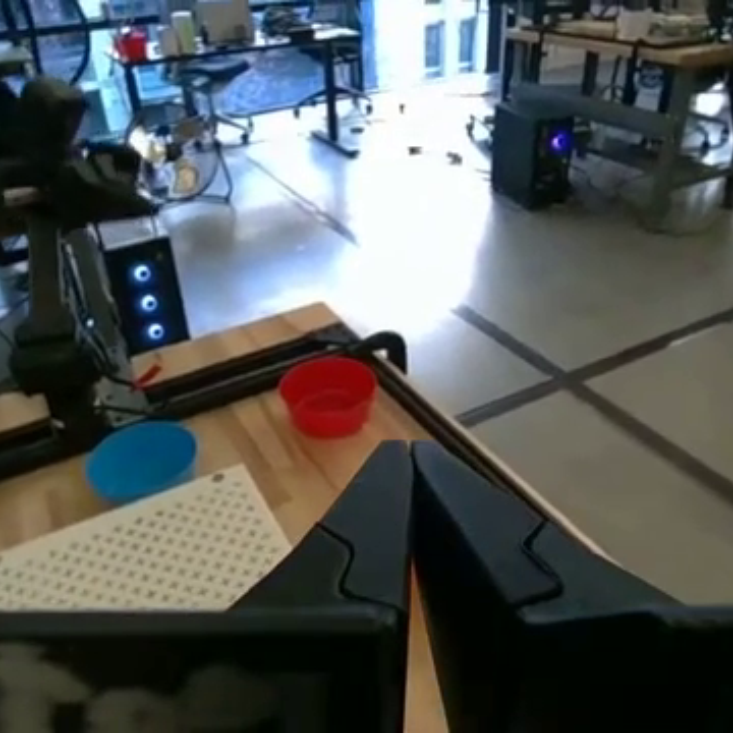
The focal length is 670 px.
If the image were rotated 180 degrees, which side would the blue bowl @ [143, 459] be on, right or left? right
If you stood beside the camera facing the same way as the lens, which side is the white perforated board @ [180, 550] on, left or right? left
